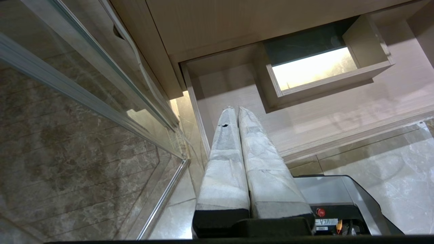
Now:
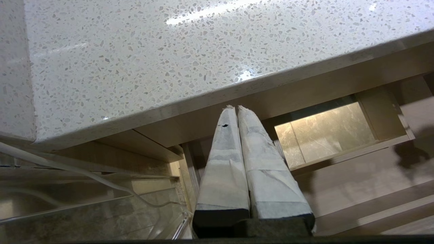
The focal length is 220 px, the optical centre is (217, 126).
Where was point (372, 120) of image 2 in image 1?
[358, 58]
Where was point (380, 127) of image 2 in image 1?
[365, 62]
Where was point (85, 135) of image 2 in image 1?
out of view
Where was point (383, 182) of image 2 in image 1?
[368, 112]
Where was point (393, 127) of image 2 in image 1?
[376, 57]
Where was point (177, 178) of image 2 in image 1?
[177, 122]
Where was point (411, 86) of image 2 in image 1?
[394, 29]
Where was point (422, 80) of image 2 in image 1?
[405, 24]
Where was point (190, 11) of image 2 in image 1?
out of view
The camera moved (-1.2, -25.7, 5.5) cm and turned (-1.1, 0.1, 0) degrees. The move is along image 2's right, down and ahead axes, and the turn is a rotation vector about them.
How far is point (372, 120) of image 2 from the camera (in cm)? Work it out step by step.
In image 1: (358, 58)
Lens distortion: small
Corrected for the turn = (358, 58) rotated by (1.1, -0.1, 0) degrees = (358, 53)
Parallax in y = 53 - 120 = -67 px
Pixels from centre = 53 - 126 = -73 px
Depth = (focal length * move down - pixels from centre * move ahead) / parallax = (220 * (-25.7) - (-73) * 5.5) / (-67) = (-5654 - (-401.5)) / (-67) = -5252.5 / (-67) = 78.4 cm
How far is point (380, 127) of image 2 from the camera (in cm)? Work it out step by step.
In image 1: (365, 62)
Lens distortion: small
Corrected for the turn = (365, 62) rotated by (1.1, -0.1, 0) degrees = (365, 57)
Parallax in y = 57 - 127 = -70 px
Pixels from centre = 57 - 126 = -69 px
Depth = (focal length * move down - pixels from centre * move ahead) / parallax = (220 * (-25.7) - (-69) * 5.5) / (-70) = (-5654 - (-379.5)) / (-70) = -5274.5 / (-70) = 75.3 cm
